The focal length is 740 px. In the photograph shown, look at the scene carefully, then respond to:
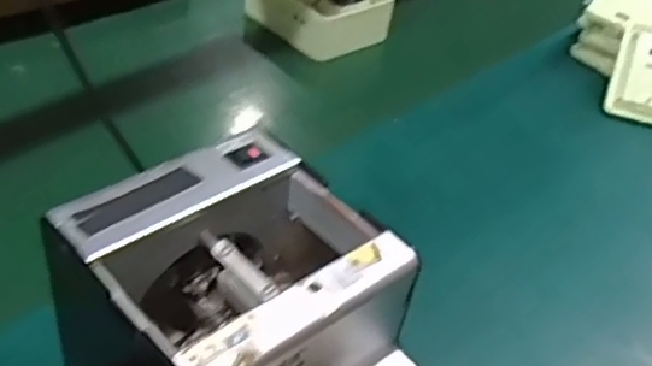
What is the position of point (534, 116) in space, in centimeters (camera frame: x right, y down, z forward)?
(19.6, -6.2, 71.0)

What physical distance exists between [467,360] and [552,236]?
15.0 cm

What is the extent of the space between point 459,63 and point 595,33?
418 mm

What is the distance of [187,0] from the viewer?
84.3 cm

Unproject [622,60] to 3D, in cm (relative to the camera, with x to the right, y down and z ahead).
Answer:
(28.7, -11.8, 74.0)

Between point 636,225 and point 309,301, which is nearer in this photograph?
point 309,301

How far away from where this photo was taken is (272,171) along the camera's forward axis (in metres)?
0.376

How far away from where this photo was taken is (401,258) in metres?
0.336

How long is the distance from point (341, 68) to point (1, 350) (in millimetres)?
459

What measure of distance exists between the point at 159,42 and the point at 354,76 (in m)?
0.208

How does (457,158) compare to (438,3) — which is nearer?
(457,158)

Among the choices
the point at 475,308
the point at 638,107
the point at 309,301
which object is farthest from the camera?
the point at 638,107

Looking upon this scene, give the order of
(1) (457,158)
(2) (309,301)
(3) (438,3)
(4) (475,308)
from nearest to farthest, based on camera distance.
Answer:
(2) (309,301) → (4) (475,308) → (1) (457,158) → (3) (438,3)

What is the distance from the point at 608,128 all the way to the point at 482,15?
57.2cm

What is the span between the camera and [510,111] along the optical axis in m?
0.706

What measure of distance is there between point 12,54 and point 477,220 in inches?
18.18

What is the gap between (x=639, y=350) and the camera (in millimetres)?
502

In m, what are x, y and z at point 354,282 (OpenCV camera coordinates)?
(0.013, 0.043, 0.321)

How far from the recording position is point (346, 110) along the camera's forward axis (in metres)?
0.803

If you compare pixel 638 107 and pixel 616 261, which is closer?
pixel 616 261

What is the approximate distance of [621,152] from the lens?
691mm

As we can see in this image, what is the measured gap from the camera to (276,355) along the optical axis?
29.2 cm

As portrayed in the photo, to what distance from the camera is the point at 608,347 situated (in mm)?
503
